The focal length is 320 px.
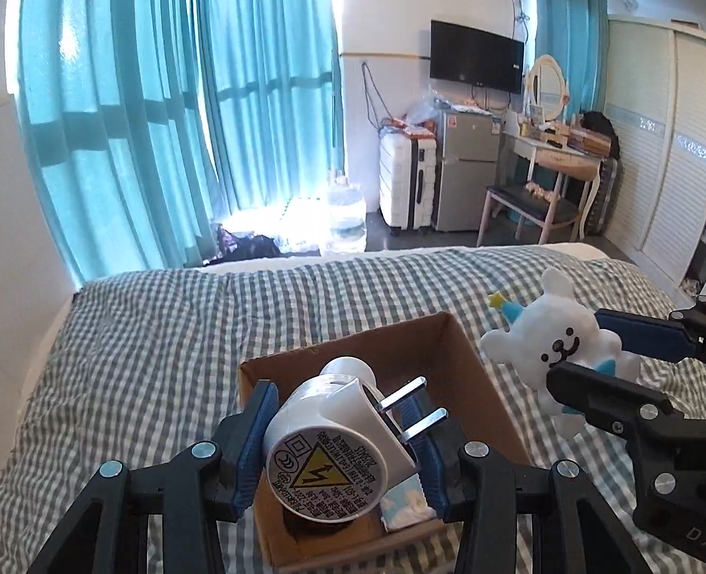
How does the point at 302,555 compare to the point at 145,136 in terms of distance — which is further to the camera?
the point at 145,136

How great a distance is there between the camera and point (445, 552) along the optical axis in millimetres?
229

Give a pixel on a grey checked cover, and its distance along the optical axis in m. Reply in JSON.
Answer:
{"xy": [151, 366], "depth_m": 0.379}

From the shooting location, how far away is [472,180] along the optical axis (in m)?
1.864

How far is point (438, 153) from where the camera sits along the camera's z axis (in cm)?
178.8

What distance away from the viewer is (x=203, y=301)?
0.501 metres

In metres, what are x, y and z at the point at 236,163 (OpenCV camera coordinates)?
(-0.808, -0.877, 2.056)

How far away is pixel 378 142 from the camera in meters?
2.050

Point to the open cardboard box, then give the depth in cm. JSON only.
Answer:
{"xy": [477, 366], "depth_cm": 27.8}

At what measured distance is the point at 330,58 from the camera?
1756 mm

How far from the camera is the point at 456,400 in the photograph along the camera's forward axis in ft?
1.060

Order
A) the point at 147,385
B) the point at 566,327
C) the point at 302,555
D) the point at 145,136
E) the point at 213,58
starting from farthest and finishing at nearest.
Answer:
the point at 213,58 → the point at 145,136 → the point at 147,385 → the point at 302,555 → the point at 566,327

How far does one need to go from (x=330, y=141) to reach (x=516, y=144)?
4.263ft

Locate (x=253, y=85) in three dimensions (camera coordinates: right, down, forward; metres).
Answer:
(-0.639, -1.352, 1.781)

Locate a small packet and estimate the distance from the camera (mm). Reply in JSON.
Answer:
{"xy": [404, 505], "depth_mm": 254}

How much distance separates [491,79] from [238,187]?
1.971 metres

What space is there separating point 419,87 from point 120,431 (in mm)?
2273

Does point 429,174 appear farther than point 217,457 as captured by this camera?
Yes

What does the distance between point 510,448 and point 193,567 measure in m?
0.270

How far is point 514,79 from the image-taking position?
174.9cm
